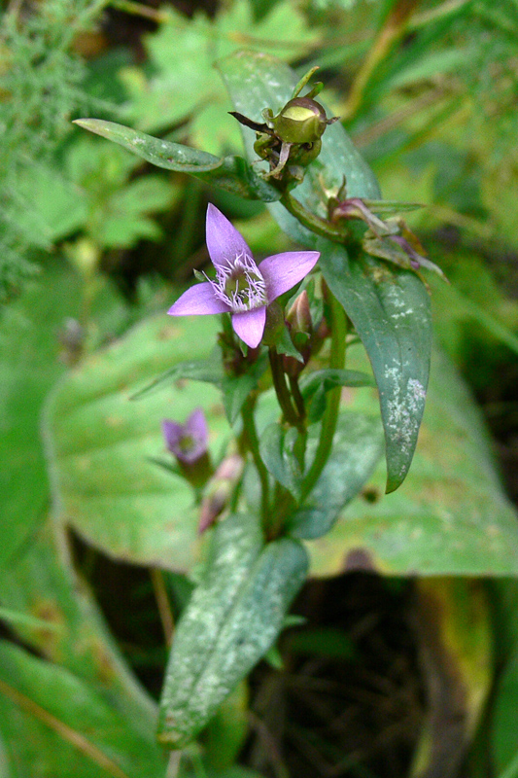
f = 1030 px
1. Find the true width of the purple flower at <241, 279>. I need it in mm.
Probably around 20 mm.
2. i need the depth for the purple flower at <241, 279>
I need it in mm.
It's 133 mm away.
